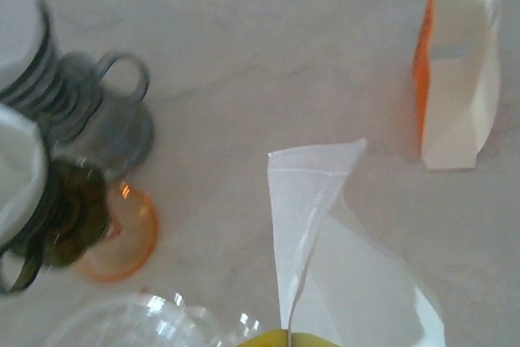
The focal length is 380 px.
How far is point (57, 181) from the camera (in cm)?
24.6
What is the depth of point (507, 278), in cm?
34.0
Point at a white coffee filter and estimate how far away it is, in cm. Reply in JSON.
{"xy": [13, 164], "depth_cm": 24.4}
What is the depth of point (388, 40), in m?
0.42
